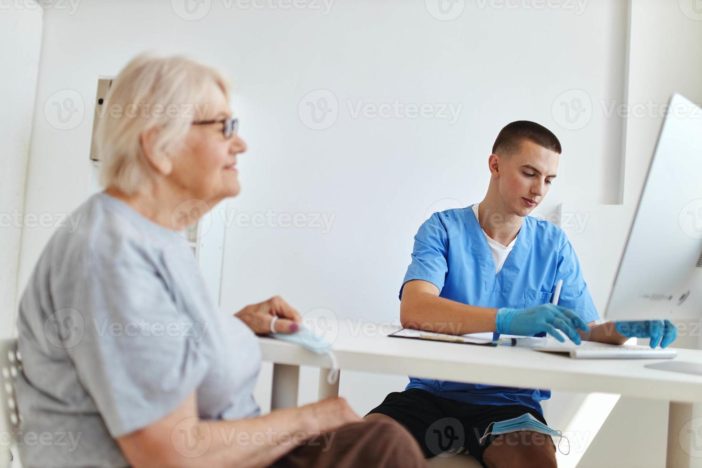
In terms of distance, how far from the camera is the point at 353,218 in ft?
9.12

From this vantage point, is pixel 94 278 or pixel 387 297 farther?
pixel 387 297

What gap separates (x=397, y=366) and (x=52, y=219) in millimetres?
2613

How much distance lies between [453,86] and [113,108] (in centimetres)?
205

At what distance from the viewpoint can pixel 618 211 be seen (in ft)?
8.05

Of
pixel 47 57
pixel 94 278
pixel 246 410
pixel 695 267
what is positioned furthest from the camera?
pixel 47 57

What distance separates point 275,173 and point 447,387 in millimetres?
1592

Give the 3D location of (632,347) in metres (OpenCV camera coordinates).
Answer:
(0.65, 0.26, 1.35)

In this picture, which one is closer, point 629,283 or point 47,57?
point 629,283

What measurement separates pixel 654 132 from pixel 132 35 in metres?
2.61

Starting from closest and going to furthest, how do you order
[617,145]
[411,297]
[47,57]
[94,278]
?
[94,278]
[411,297]
[617,145]
[47,57]

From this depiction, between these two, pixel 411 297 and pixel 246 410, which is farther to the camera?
pixel 411 297

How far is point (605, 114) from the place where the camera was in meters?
2.60

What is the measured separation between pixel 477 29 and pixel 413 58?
32 cm

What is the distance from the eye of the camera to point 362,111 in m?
2.80

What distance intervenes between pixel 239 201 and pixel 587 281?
5.43ft

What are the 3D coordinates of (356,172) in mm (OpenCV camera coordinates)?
(26, -295, 2787)

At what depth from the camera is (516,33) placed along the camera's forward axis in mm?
2689

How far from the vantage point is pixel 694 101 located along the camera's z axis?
2461 mm

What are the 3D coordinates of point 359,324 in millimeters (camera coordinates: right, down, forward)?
(22, 235, 1503)

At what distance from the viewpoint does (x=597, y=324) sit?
1509 mm

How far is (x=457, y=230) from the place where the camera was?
1.84m

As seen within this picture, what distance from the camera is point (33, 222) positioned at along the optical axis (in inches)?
121
